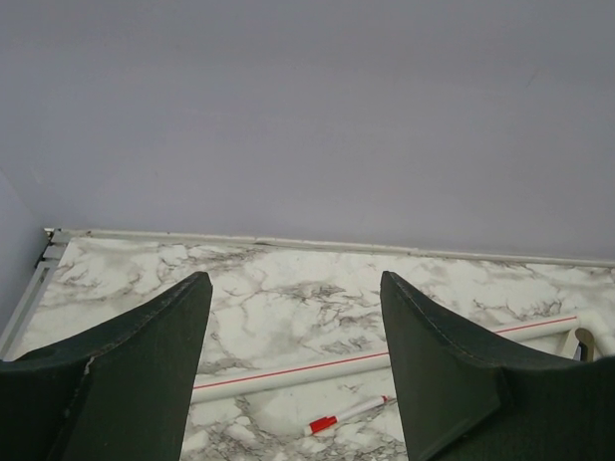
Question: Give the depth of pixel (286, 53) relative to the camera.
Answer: 40.7 centimeters

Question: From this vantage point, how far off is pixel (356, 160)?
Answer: 52.0 centimeters

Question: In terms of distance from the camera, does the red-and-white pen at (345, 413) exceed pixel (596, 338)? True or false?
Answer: False

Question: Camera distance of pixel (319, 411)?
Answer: 48.7 centimeters

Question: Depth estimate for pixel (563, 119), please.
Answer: 46.2 centimeters

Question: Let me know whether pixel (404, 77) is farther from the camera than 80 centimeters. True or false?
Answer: False

